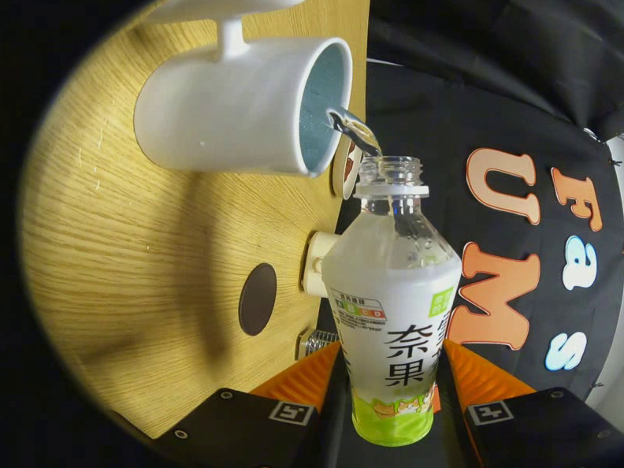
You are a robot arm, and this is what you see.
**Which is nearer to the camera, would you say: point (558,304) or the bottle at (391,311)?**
The bottle at (391,311).

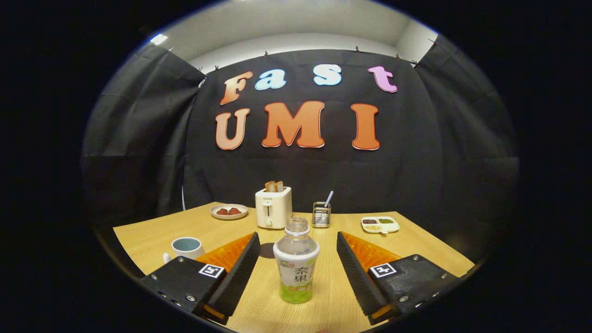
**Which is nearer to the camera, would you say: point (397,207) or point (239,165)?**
Point (397,207).

